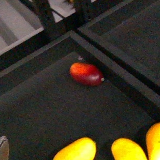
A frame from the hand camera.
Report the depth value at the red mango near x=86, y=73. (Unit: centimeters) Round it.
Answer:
Its depth is about 64 centimeters.
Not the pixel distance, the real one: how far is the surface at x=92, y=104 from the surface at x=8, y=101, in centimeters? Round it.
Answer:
Approximately 29 centimeters.
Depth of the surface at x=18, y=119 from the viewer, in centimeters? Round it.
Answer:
63 centimeters from the camera.
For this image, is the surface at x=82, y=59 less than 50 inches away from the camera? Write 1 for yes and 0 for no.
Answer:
1
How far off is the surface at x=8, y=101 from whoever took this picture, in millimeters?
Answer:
About 694 millimeters.
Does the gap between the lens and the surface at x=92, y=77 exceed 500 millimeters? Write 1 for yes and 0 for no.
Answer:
1
